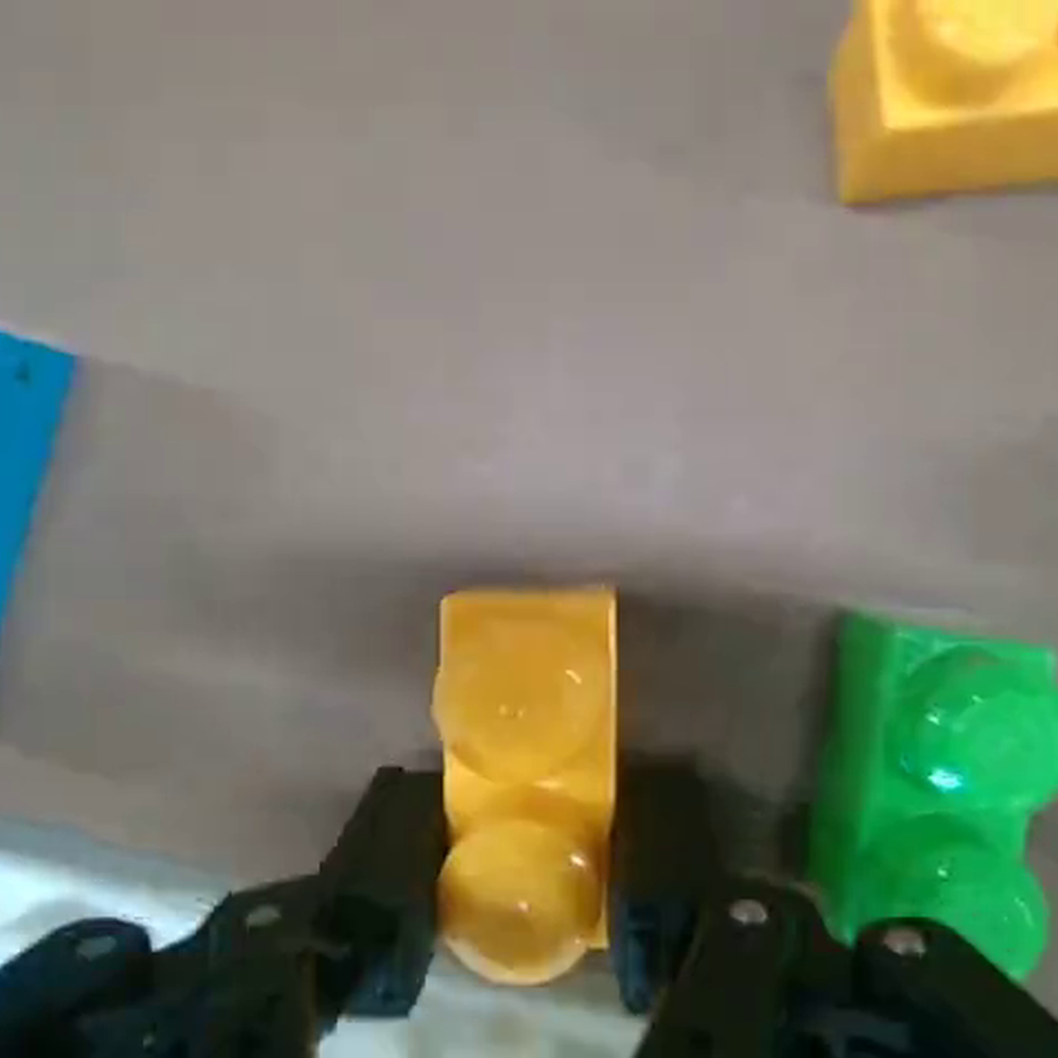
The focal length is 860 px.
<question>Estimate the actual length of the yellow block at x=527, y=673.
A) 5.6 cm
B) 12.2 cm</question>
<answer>A</answer>
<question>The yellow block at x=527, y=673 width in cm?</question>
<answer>2.5 cm</answer>
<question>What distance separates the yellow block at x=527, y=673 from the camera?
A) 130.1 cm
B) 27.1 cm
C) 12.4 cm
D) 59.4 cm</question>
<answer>C</answer>
